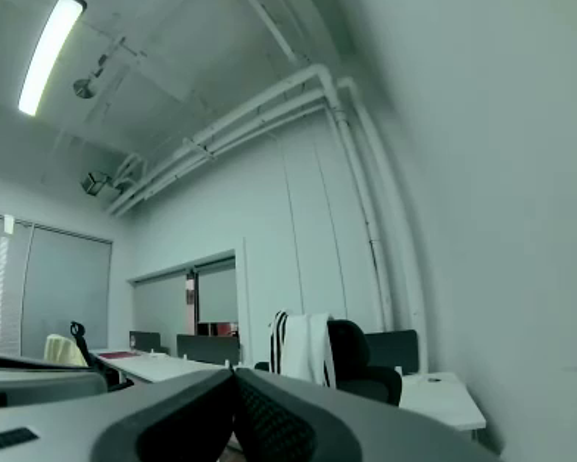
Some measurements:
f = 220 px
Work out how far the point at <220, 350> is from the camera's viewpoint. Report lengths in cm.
163.3 cm from the camera.
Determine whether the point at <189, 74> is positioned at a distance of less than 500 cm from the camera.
yes
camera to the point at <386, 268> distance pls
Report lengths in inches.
Estimated at 54.4 in.
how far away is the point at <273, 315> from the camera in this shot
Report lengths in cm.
Close to 162.2 cm.
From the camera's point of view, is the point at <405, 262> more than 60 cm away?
yes
